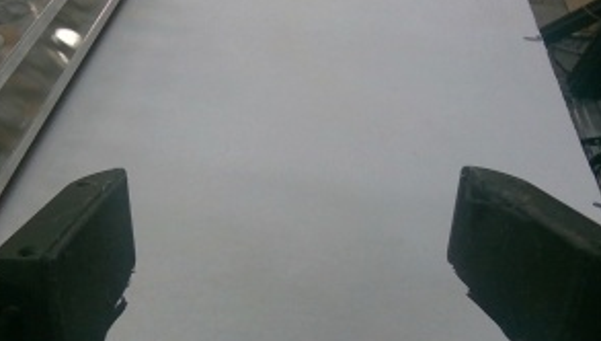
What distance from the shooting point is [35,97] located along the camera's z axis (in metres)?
0.20

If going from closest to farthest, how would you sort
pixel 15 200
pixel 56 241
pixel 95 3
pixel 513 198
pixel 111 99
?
pixel 56 241 → pixel 513 198 → pixel 15 200 → pixel 111 99 → pixel 95 3

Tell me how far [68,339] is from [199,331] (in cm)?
8.5

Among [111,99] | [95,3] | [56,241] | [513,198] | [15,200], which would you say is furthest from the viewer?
[95,3]

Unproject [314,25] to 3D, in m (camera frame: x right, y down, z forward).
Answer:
(0.008, -0.086, 0.275)

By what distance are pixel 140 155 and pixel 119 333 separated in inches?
3.28

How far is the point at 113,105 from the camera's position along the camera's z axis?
217mm

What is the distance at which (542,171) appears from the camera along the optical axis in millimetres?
206

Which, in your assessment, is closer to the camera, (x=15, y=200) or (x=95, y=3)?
(x=15, y=200)

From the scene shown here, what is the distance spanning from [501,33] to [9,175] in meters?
0.27

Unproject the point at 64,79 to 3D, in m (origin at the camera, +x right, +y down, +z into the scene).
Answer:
(-0.116, -0.045, 0.211)

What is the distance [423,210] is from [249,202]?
0.237 feet

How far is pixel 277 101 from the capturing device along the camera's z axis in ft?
0.75

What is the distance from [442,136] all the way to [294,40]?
103 millimetres

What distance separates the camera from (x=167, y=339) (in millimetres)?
144

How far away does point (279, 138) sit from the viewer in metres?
0.21

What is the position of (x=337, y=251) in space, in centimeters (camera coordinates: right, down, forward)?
(1.4, 3.2, 17.3)

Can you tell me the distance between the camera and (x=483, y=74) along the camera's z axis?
0.25m

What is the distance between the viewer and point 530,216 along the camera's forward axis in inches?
3.21

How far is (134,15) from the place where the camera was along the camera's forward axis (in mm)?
271

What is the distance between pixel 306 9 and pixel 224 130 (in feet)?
0.38

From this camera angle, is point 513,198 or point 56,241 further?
point 513,198
